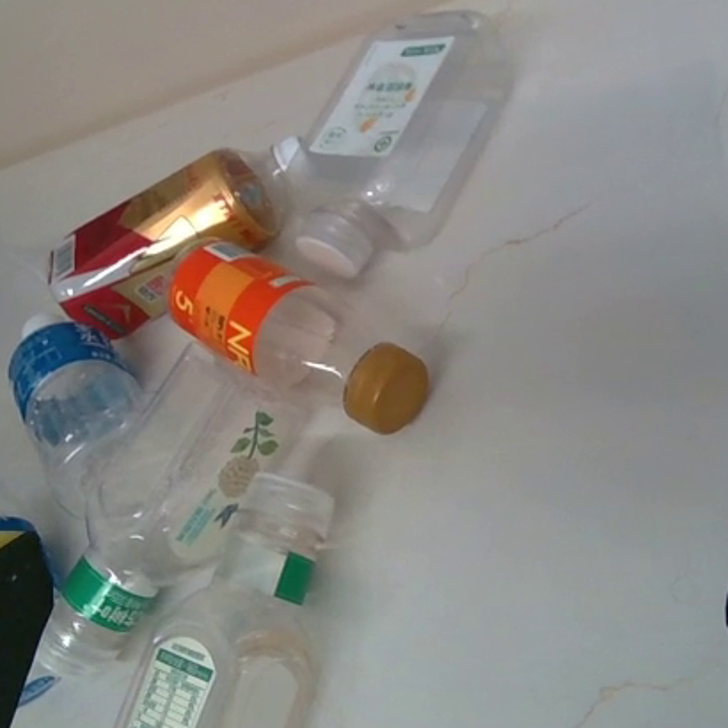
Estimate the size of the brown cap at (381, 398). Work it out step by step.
Actual size ~ 3.7 cm
Opposite edges: (366, 424), (409, 353)
Size in the image = sqrt((409 - 366)**2 + (424 - 353)**2) = 83 px
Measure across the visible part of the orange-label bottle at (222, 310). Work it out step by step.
Actual size ~ 5.2 cm
Opposite edges: (204, 341), (256, 256)
Size in the image = sqrt((256 - 204)**2 + (341 - 256)**2) = 100 px
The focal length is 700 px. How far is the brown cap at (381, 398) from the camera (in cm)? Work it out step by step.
Depth = focal length * actual size / size in the image = 700 * 3.7 / 83 = 31.2 cm
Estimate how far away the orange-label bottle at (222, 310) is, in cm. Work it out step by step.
Depth = focal length * actual size / size in the image = 700 * 5.2 / 100 = 36.4 cm
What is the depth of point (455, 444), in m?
0.321
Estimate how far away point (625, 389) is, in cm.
29.7
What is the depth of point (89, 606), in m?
0.316
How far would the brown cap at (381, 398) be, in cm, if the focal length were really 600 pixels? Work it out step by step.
Depth = focal length * actual size / size in the image = 600 * 3.7 / 83 = 26.7 cm
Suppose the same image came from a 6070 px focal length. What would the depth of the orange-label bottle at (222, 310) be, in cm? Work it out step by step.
Depth = focal length * actual size / size in the image = 6070 * 5.2 / 100 = 315.6 cm
